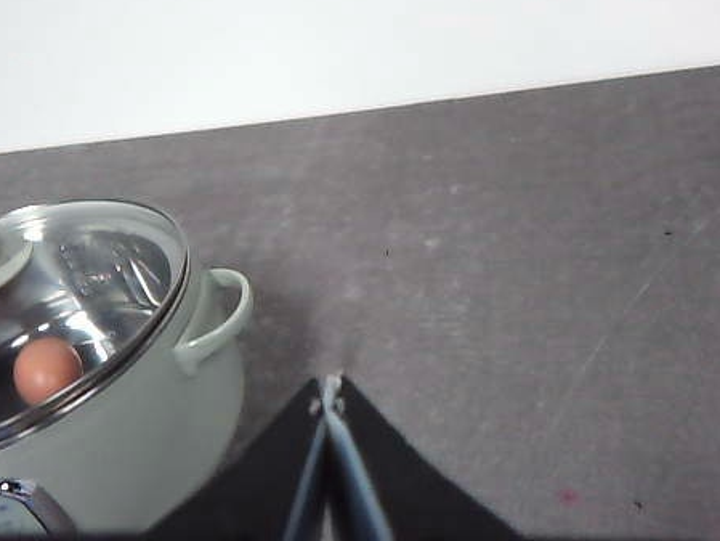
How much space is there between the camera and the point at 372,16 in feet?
2.568

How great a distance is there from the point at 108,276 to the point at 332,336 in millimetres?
173

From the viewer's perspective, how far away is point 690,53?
766 mm

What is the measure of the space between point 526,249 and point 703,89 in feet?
0.971

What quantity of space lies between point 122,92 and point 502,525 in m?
0.887

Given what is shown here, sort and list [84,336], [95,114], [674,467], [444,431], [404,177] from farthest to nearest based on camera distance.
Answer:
[95,114], [404,177], [84,336], [444,431], [674,467]

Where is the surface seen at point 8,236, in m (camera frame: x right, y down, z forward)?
(-0.209, -0.020, 0.424)

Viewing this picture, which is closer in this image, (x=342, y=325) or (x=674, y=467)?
(x=674, y=467)

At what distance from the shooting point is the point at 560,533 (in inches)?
15.85

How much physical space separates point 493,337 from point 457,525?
1.479 feet

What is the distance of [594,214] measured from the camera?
610mm

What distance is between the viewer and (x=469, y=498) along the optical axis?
0.288ft

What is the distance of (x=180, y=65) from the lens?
2.778 ft

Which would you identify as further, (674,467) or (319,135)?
(319,135)

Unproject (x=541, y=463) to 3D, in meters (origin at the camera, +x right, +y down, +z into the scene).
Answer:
(0.107, 0.114, 0.438)

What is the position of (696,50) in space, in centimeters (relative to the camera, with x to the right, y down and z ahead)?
(34.8, -22.8, 76.3)

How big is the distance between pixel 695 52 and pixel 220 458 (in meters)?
0.636

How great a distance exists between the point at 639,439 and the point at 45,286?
0.407 metres

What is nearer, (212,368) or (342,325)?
(212,368)

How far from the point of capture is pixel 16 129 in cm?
93.4

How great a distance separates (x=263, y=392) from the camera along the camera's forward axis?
20.67 inches

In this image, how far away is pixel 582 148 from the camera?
0.690m

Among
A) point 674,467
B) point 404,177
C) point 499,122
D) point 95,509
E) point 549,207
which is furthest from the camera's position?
point 499,122
